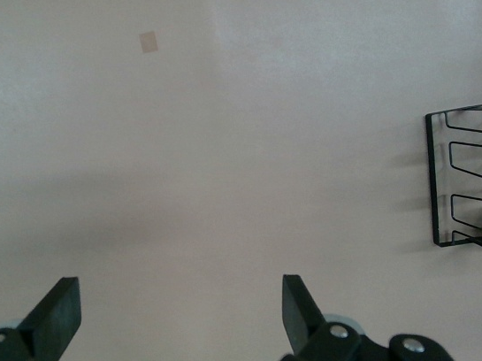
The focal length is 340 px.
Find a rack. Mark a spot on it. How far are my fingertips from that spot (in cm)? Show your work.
Where the fingertips would meet: at (182, 282), depth ~ 16.4 cm
Rack: at (454, 130), depth ~ 55.2 cm
Ahead = object depth - fingertip depth = 55.2 - 16.4 = 38.8 cm
Right of the fingertips ~ 41.6 cm
Down from the fingertips ~ -9.8 cm
Straight-line distance = sqrt(ahead**2 + right**2 + down**2) = sqrt(38.8**2 + 41.6**2 + (-9.8)**2) = 57.7 cm
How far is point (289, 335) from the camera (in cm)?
13.7
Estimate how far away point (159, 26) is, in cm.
52.1
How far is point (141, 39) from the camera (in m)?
0.523
